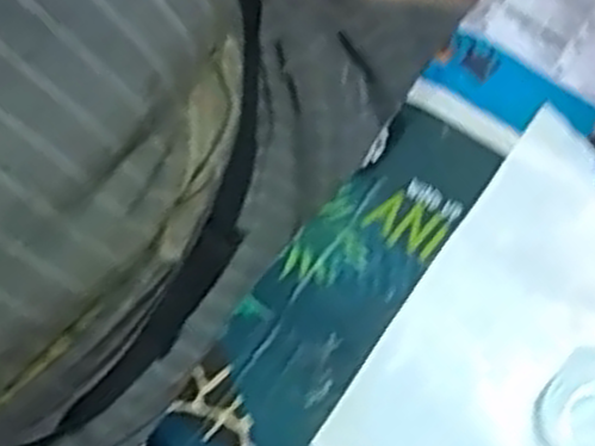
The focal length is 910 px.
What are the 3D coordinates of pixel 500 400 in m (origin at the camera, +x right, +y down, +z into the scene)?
(0.068, 0.059, 0.295)

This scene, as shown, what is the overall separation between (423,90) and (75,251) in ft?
0.488

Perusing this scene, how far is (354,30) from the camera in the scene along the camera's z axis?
462 millimetres

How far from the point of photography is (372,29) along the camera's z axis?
461 mm

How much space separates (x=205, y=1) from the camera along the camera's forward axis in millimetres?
254

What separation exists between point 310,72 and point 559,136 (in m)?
0.134

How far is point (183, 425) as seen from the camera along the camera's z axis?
31.1 centimetres

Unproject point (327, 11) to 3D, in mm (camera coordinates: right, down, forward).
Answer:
(17, -105, 464)

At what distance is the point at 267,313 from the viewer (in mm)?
316

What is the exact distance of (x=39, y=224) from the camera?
0.771 ft

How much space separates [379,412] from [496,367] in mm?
42

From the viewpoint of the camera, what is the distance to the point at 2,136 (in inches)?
8.81

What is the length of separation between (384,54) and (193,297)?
0.166 meters

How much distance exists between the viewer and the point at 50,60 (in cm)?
22.5

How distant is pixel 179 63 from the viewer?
252 millimetres

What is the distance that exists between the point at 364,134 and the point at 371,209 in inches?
4.32

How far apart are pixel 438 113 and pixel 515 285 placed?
72 mm

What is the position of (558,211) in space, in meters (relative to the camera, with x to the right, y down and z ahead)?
(0.093, -0.004, 0.316)
